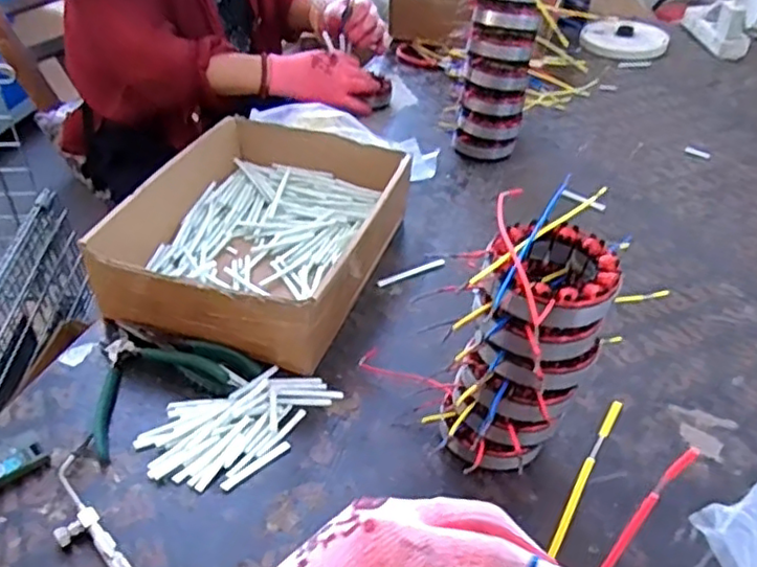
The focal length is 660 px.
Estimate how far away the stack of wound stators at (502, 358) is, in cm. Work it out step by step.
Endpoints: (568, 223), (487, 470)
Physical size ≈ 19.6 cm
Size in pixels = √((568 − 487)² + (470 − 223)²) = 260 px
Distance = focal length × physical size ÷ size in pixels = 660 × 19.6 ÷ 260 = 49.8 cm
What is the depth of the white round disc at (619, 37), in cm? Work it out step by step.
Endpoints: (580, 35), (668, 45)
Physical size ≈ 17.3 cm
Size in pixels = √((668 − 580)² + (45 − 35)²) = 89 px
Distance = focal length × physical size ÷ size in pixels = 660 × 17.3 ÷ 89 = 128.3 cm
